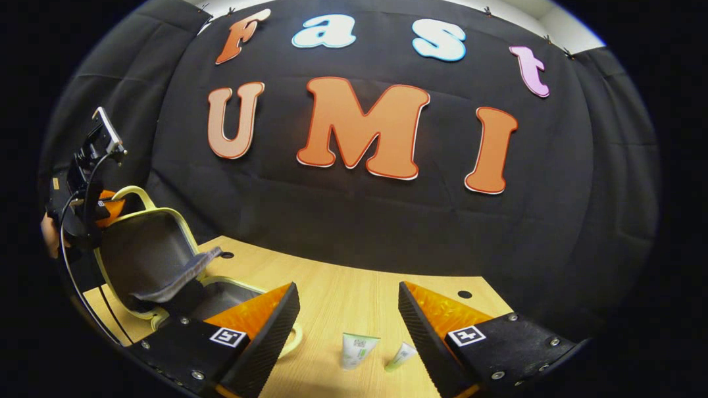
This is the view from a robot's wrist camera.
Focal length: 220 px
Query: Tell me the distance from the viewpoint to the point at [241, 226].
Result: Close to 29.7 in.
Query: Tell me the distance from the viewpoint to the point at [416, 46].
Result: Close to 19.1 in.
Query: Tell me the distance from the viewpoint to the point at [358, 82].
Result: Close to 21.6 in.
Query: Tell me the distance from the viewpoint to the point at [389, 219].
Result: Close to 25.7 in.
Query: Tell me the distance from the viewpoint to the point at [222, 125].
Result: Close to 25.5 in.
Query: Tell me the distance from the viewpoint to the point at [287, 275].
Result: Close to 24.7 in.
